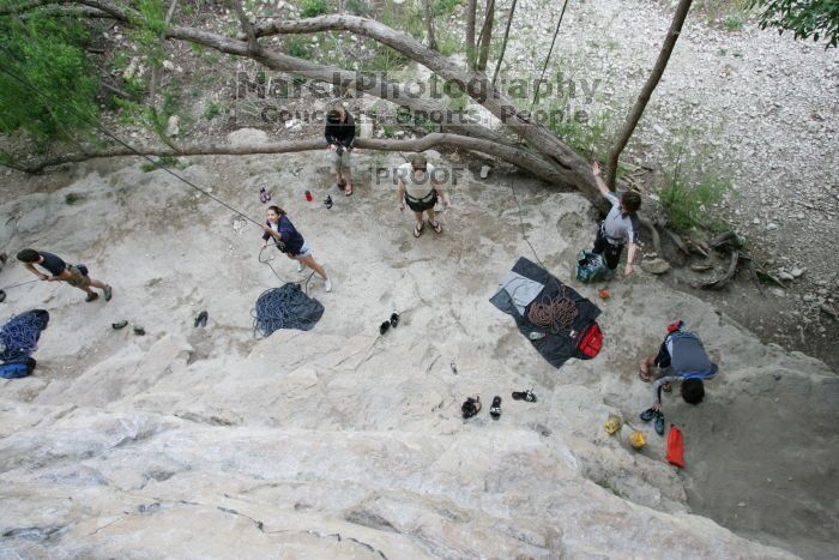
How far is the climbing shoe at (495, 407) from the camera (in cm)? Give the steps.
Edge pixels: (496, 395), (494, 419)
Real size across the line of sight ≈ 21.0 cm
Size in pixels = sqrt((496 - 494)^2 + (419 - 395)^2) = 24 px
Focal length ≈ 490 px
Distance = focal length * real size / size in pixels = 490 * 21.0 / 24 = 428.8 cm
